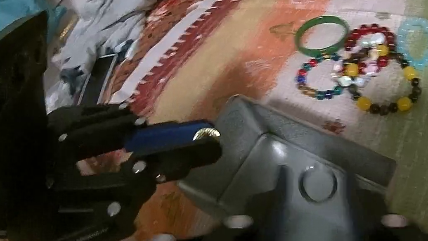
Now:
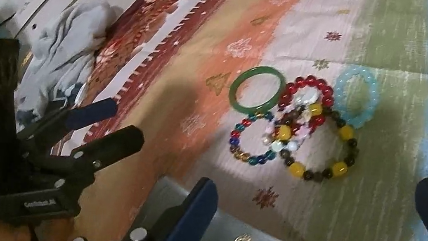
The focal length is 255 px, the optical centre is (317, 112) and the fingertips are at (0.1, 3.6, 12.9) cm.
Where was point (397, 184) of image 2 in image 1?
out of view
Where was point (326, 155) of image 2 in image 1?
[391, 92]
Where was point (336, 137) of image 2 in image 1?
[400, 77]
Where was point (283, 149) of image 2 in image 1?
[351, 84]
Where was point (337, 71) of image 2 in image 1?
[398, 22]
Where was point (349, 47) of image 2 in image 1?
[407, 3]
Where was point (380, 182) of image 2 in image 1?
out of view
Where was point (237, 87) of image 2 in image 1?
[302, 33]
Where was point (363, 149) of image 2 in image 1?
[425, 89]
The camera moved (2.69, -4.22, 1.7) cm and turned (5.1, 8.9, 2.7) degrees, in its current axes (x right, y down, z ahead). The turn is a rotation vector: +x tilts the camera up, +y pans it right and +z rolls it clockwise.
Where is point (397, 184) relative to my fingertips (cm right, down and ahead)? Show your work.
Match in image 1: out of view, so can't triangulate
Estimated depth ≈ 21.6 cm
Right of the camera ≈ 7.2 cm
Down from the camera ≈ 6.5 cm
From the fingertips = (right, down, depth) - fingertips = (7.2, 6.5, 21.6) - (0.1, 3.6, 12.9) = (7.1, 2.9, 8.7) cm
Between the fingers? no
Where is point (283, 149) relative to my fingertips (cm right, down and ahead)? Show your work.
Match in image 1: (351, 84)
Lens distortion: small
With the camera's turn undone = (351, 84) rotated by (-5.1, -8.9, -2.7) degrees = (310, 106)
Shift in y = 106 - 149 = -43 px
Pixels from centre = 106 - 112 = -6 px
Depth = (focal length · move down - pixels from centre · move ahead) / shift = (255 · (-4.22) - (-6) · 1.7) / (-43) = (-1076.1 - (-10.2)) / (-43) = -1065.9 / (-43) = 24.8 cm
Right of the camera = (x - centre x) · depth / focal length = (283 - 317) · 24.8 / 255 = -3.3 cm
Down from the camera = (y - centre y) · depth / focal length = (149 - 112) · 24.8 / 255 = 3.6 cm
From the fingertips = (right, down, depth) - fingertips = (-3.3, 3.6, 24.8) - (0.1, 3.6, 12.9) = (-3.4, 0.0, 11.9) cm
Between the fingers? no
